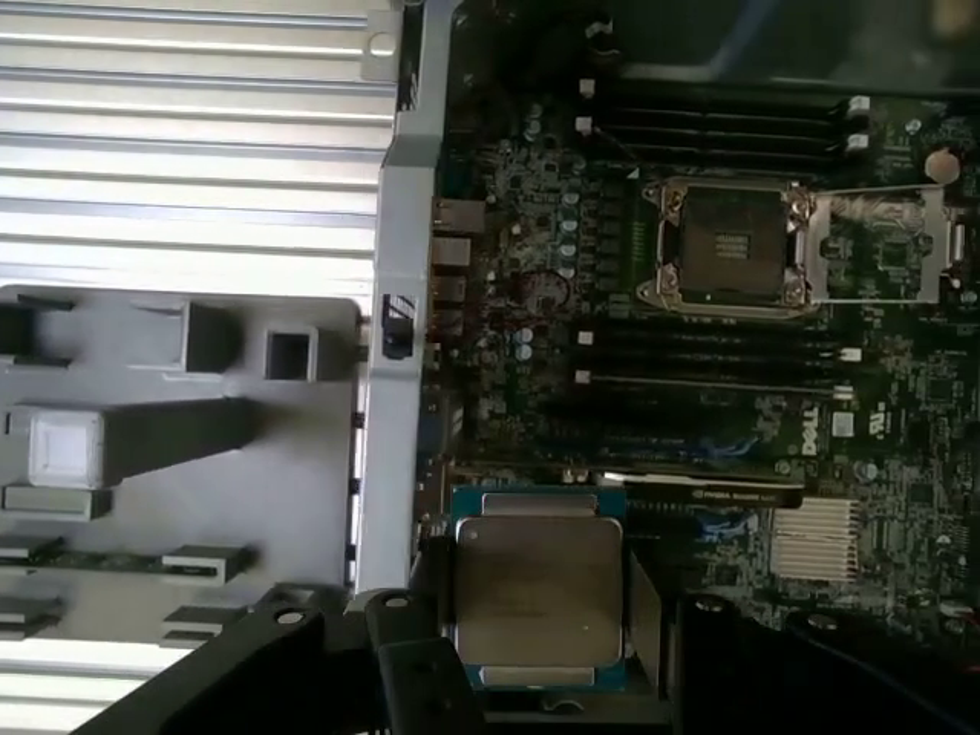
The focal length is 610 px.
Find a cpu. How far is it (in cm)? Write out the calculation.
Location: (535, 588)
Edge pixels: (539, 486), (539, 686)
Apparent span = 686 - 486 = 200 px
Actual span ≈ 5.1 cm
Distance = focal length × actual span / apparent span = 610 × 5.1 / 200 = 15.6 cm
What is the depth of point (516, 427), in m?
0.337
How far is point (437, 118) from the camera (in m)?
0.202
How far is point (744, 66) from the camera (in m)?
0.320
